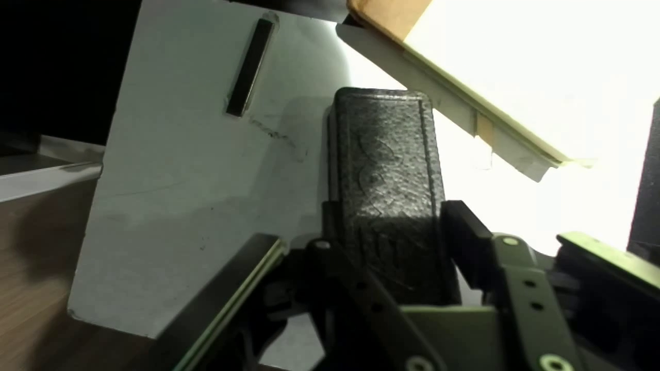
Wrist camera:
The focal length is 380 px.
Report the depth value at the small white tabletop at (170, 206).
22.3 cm

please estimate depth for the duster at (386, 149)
18.0 cm

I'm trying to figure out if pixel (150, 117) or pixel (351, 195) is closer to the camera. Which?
Pixel (351, 195)

